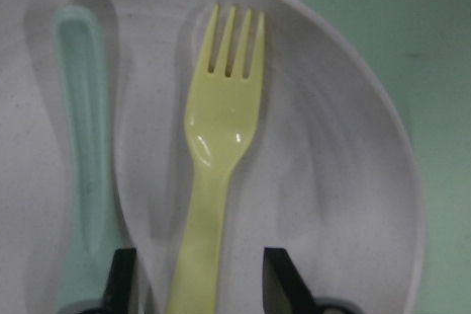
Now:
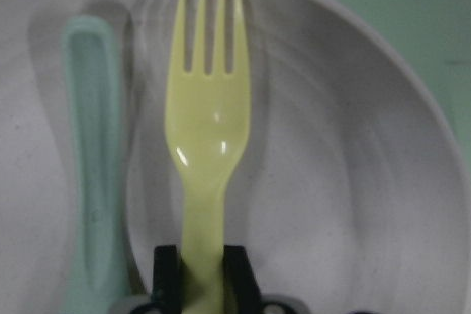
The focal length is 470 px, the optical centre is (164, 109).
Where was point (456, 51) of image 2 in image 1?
[415, 50]
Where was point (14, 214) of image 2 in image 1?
[11, 185]
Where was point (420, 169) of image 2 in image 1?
[375, 154]
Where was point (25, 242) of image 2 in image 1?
[20, 211]
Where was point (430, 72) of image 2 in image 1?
[391, 68]
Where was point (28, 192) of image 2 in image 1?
[25, 166]
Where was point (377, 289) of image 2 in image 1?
[338, 265]
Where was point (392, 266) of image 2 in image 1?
[352, 244]
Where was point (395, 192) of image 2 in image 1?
[354, 176]
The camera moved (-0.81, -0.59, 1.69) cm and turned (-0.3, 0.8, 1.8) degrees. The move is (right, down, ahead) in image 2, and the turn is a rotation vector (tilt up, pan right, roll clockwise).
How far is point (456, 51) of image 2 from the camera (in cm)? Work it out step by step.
In image 1: (415, 50)
Lens distortion: small
Corrected for the turn = (415, 50) rotated by (0.3, -0.8, -1.8) degrees = (405, 40)
Parallax in x = 405 - 456 = -51 px
Pixels from centre = 405 - 164 = 241 px
Depth = (focal length * move right - pixels from centre * move ahead) / parallax = (470 * (-0.81) - 241 * 1.69) / (-51) = (-380.7 - 407.29) / (-51) = -787.99 / (-51) = 15.5 cm
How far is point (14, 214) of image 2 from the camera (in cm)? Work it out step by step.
In image 1: (11, 185)
Lens distortion: small
Corrected for the turn = (11, 185) rotated by (0.3, -0.8, -1.8) degrees = (6, 188)
Parallax in y = 188 - 214 = -26 px
Pixels from centre = 188 - 109 = 79 px
Depth = (focal length * move down - pixels from centre * move ahead) / parallax = (470 * (-0.59) - 79 * 1.69) / (-26) = (-277.3 - 133.51) / (-26) = -410.81 / (-26) = 15.8 cm
